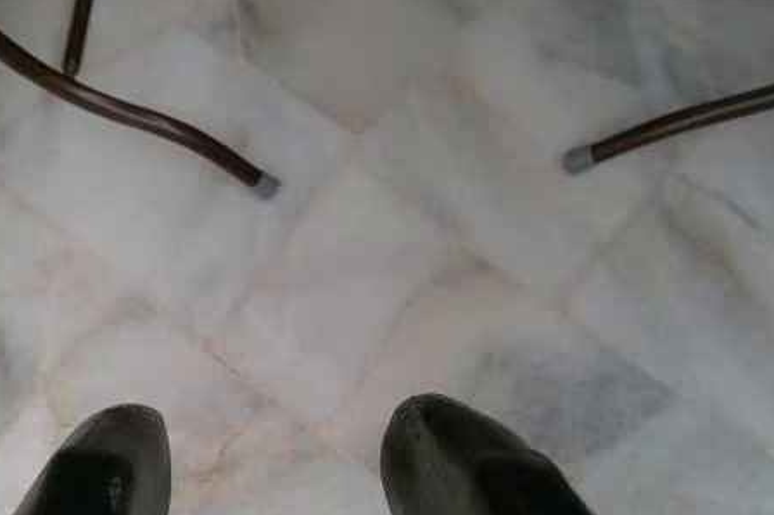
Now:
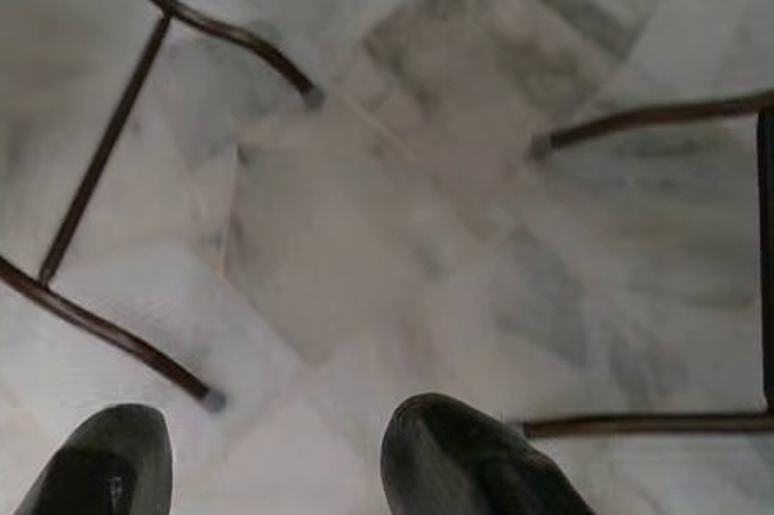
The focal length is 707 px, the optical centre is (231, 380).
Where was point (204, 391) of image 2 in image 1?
[258, 175]
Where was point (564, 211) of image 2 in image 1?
out of view
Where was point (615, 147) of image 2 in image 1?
out of view
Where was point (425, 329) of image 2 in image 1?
[468, 75]
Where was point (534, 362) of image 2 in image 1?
[586, 89]
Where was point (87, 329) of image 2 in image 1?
[125, 119]
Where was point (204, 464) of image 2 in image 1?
[268, 250]
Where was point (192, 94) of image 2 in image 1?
out of view
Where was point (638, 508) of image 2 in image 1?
[711, 217]
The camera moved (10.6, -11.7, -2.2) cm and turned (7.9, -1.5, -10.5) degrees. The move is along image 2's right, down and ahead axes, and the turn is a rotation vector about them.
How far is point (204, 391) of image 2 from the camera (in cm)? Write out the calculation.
In image 1: (258, 175)
Lens distortion: small
With the camera's turn undone = (258, 175) rotated by (-7.9, 1.5, 10.5) degrees = (303, 286)
Parallax in y = 286 - 391 = -105 px
Pixels from centre = 286 - 380 = -94 px
Depth = (focal length * move down - pixels from centre * move ahead) / parallax = (707 * (-11.7) - (-94) * (-2.2)) / (-105) = (-8271.9 - 206.8) / (-105) = -8478.7 / (-105) = 80.7 cm
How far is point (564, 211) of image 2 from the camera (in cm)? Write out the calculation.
In image 1: out of view, so can't triangulate
Depth ~ 89.9 cm
